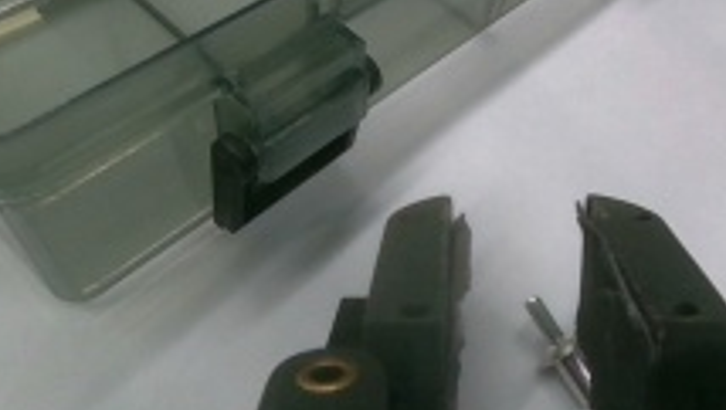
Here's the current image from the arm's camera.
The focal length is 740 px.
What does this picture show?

Two dark gripper fingers are over a pale surface, with a thin metal pin-like piece by the right finger and part of a clear plastic case with a black latch behind them.

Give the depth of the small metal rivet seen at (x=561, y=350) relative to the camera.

Around 4.5 inches.

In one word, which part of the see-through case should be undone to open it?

Latch

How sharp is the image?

Slightly blurry and grainy

